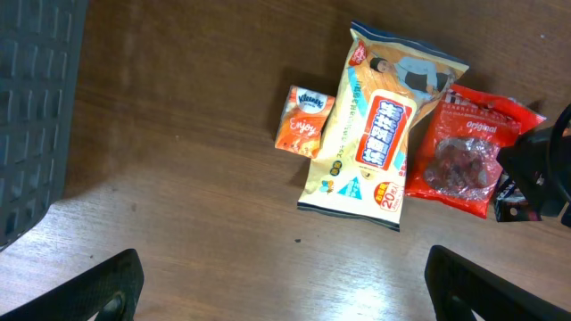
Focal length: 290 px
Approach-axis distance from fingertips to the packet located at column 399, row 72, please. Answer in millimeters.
263
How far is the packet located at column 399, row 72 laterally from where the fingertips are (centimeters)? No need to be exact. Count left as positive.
-13
